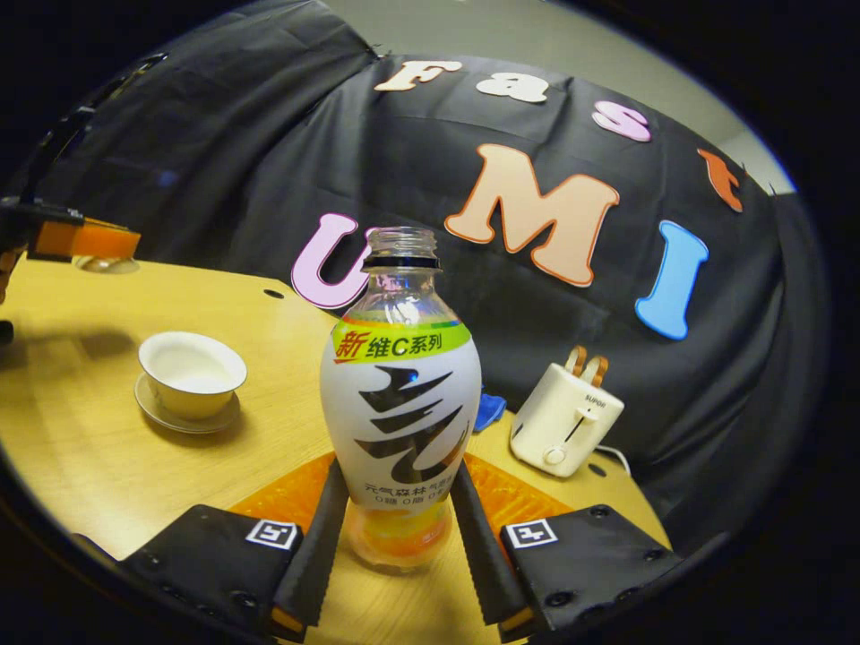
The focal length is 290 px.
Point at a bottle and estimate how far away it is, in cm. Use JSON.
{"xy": [399, 356], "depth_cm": 8.3}
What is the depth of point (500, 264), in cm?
63.1
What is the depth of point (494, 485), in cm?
9.8
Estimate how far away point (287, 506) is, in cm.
8.0
